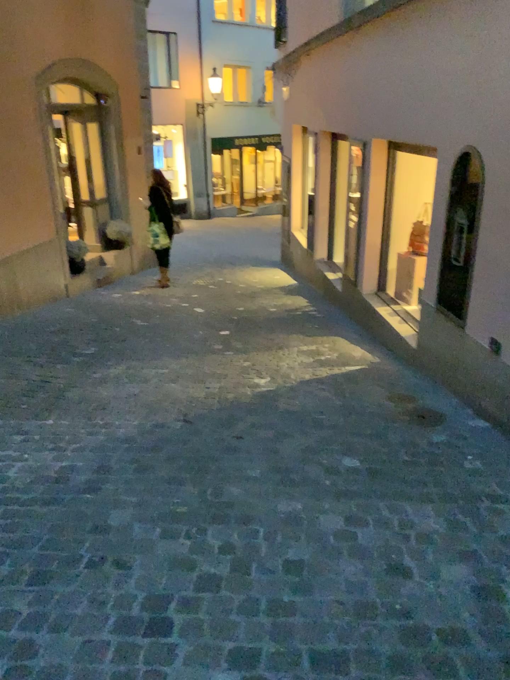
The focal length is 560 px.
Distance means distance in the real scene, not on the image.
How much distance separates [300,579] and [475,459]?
50.9 inches

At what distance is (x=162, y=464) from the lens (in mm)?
2887

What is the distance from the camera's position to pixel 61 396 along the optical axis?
3.90 m

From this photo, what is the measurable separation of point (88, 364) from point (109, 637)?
3035 millimetres

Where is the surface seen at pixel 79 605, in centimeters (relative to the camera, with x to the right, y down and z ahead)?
(-59, 92, 190)

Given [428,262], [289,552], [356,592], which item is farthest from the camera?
[428,262]

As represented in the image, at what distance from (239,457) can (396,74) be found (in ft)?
10.9

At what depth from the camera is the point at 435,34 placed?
12.2 ft

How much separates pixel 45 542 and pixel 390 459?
1.66 m

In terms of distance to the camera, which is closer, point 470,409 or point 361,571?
point 361,571

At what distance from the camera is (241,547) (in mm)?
2186

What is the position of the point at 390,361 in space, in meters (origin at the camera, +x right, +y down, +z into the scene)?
(1.09, 0.23, 4.47)

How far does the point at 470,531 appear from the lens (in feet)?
7.38

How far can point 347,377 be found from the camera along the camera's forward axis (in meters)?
4.14

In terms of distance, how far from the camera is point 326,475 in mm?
2721

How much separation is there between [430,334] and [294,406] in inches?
48.2

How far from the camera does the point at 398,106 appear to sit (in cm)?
445

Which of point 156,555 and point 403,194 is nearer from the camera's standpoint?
point 156,555

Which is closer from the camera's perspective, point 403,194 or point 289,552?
point 289,552

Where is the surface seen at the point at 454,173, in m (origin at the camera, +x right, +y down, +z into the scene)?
(1.24, -0.99, 3.48)

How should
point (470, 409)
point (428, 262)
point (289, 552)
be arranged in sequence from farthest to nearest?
point (428, 262)
point (470, 409)
point (289, 552)

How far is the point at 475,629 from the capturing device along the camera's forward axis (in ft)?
5.71

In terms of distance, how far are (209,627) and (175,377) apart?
255 cm
